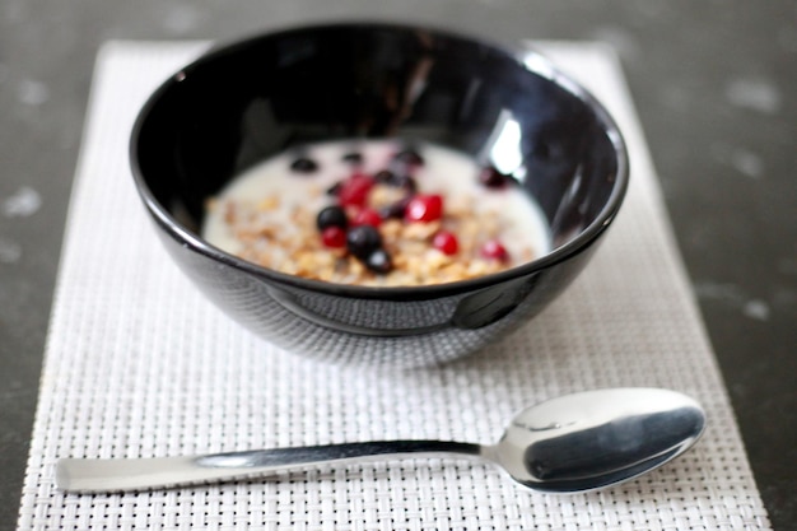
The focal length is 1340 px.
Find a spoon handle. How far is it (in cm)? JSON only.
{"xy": [234, 464], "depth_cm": 37.6}
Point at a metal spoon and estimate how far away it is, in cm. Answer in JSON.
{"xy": [525, 450], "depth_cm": 38.5}
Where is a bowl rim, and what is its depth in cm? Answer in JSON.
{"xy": [392, 292], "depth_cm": 35.3}
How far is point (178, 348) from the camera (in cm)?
42.1
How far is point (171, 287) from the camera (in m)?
0.445
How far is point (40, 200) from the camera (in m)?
0.490
